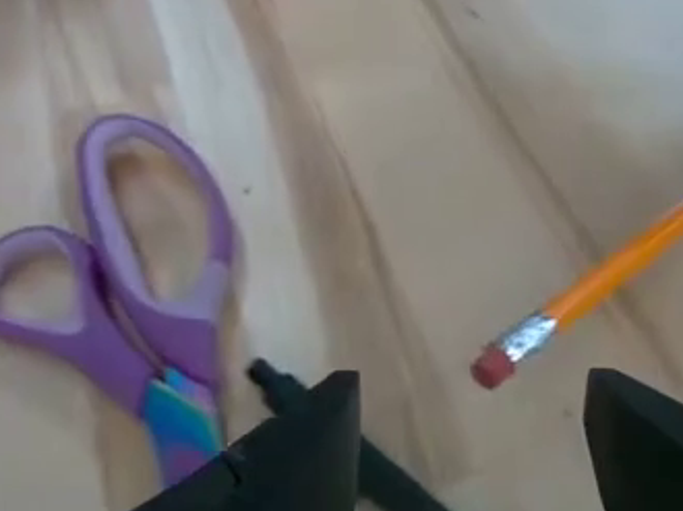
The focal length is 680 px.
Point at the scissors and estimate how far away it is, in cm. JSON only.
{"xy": [162, 385], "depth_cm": 16.6}
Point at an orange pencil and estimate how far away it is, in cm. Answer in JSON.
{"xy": [626, 263], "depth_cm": 18.2}
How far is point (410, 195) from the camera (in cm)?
20.0
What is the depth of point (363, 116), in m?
0.216
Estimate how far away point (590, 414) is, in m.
0.105
